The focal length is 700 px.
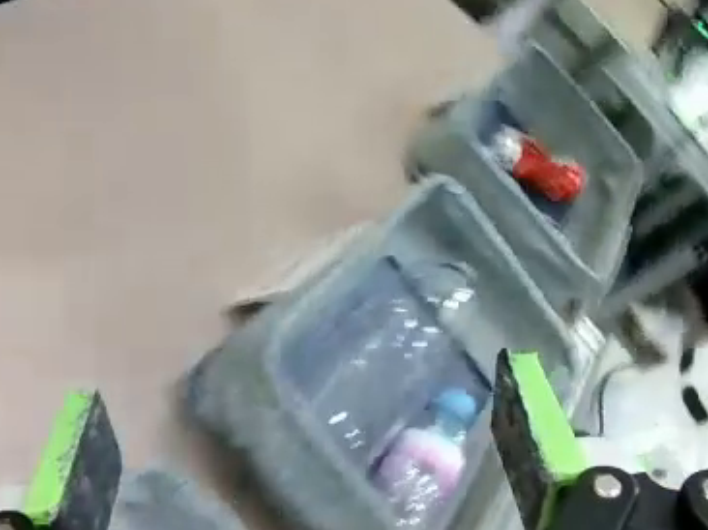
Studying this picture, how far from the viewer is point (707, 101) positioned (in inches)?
64.92

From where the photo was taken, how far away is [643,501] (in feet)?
0.33

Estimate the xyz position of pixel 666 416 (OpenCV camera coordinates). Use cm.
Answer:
(40.2, 19.8, 82.8)

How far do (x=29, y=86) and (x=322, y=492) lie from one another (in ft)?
1.24

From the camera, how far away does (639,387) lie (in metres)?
0.88

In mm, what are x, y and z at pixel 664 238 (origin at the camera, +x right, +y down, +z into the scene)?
(1030, -70, 2173)

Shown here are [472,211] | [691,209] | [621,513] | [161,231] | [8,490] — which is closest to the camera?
[621,513]

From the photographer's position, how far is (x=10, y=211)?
449mm

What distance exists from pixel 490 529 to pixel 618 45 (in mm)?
1524

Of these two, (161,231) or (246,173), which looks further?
(246,173)

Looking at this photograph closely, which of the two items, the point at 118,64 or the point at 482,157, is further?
the point at 482,157

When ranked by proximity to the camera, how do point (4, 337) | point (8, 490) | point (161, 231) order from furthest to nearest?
point (161, 231) → point (4, 337) → point (8, 490)

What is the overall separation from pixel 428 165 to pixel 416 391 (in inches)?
9.45

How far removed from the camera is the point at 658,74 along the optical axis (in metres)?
1.79

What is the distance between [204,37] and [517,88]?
0.43m

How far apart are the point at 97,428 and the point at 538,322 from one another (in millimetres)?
534

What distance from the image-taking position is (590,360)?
3.214 ft

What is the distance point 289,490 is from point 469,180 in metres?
0.37

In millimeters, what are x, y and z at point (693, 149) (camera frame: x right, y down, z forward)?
(909, -286, 1705)

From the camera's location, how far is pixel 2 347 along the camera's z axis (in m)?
0.41

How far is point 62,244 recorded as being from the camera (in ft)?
1.52

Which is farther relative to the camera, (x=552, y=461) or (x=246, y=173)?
(x=246, y=173)

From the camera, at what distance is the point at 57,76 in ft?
1.71
